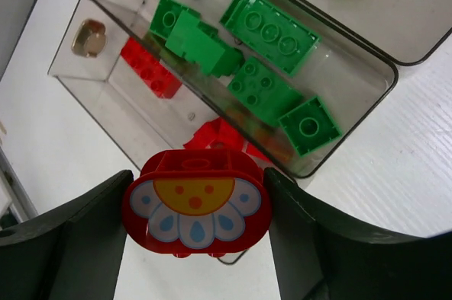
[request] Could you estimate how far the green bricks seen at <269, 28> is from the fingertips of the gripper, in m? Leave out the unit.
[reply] 0.124
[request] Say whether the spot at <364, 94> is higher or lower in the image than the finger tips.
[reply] higher
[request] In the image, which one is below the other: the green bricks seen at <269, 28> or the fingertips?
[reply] the fingertips
